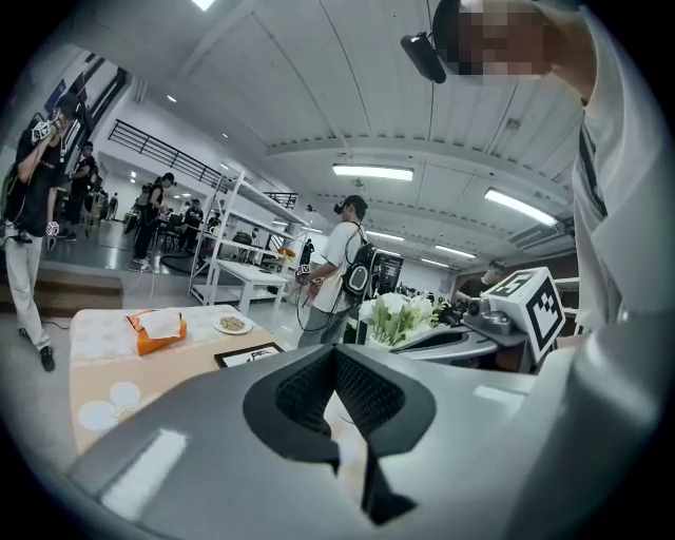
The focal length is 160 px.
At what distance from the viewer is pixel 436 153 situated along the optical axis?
57.41 inches

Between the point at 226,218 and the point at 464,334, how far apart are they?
2.381 meters

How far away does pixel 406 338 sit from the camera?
24.2 cm

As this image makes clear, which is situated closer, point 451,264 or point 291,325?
point 291,325

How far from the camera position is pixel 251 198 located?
2509mm

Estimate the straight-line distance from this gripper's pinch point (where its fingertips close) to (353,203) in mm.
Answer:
1241

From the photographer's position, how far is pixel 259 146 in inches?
92.81

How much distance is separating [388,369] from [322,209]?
460.1cm

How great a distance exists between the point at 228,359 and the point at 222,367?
3.7 cm

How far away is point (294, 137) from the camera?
214.8cm

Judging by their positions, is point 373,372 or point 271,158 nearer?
point 373,372

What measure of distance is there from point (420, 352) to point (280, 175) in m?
3.786

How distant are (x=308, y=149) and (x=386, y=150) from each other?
3.922 ft

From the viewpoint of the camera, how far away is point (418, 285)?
15.456 ft

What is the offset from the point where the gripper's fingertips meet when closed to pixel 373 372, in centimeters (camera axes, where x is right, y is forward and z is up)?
(1.2, -4.4, 0.3)

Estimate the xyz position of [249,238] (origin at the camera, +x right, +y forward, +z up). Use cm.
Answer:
(-145.2, 258.5, 48.3)

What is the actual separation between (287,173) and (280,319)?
302.0 cm

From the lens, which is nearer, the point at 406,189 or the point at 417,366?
the point at 417,366

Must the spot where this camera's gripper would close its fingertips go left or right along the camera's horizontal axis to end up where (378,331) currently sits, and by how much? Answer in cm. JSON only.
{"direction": "right", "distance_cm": 8.6}

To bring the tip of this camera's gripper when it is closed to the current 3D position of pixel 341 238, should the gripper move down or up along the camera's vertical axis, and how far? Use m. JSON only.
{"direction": "up", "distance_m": 0.241}

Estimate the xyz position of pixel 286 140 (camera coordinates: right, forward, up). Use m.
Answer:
(-0.789, 2.260, 2.160)

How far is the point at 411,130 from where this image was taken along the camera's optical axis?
1.444 metres

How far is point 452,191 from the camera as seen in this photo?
88.30 inches

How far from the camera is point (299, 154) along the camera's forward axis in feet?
7.551

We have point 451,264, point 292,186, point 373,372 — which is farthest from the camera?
point 451,264

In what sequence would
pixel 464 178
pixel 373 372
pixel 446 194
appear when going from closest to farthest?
1. pixel 373 372
2. pixel 464 178
3. pixel 446 194

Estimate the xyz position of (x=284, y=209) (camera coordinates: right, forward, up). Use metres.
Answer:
(-0.886, 2.770, 1.052)
